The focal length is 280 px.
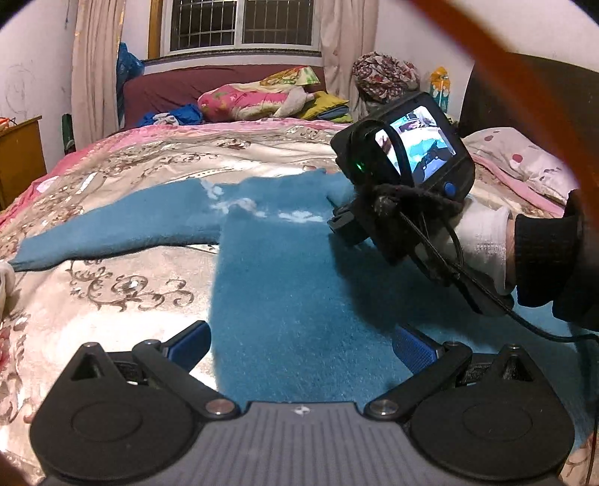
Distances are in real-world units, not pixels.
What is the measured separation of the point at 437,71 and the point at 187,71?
184.6 cm

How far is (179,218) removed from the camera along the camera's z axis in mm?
305

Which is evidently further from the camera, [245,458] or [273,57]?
[273,57]

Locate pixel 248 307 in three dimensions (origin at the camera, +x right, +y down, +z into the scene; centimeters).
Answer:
(-3.7, 3.3, 19.2)

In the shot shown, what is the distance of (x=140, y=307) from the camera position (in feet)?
0.669

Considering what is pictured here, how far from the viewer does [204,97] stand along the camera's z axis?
1.547 m

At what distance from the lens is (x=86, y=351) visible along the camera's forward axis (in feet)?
0.238

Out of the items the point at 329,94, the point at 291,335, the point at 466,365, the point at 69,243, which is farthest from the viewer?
the point at 329,94

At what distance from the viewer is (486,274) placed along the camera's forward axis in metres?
0.165

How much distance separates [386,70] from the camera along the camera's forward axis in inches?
62.20

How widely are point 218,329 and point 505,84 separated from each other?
1671mm

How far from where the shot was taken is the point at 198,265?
0.256m

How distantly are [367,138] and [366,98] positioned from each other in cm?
211.2

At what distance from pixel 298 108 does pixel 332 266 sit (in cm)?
159.3

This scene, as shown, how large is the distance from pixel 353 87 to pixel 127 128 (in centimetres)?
175.8

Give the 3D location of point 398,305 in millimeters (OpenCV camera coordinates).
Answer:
(80, 38, 222)

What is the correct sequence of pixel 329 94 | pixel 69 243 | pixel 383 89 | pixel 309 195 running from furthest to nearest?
pixel 329 94 → pixel 383 89 → pixel 309 195 → pixel 69 243

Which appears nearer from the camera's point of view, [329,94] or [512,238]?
[512,238]

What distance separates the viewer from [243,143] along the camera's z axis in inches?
26.61

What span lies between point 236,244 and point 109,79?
7.384 feet

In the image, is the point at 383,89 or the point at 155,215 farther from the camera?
the point at 383,89

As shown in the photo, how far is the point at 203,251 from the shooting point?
0.908 ft

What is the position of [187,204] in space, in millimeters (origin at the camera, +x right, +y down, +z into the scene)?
(-146, -71, 331)
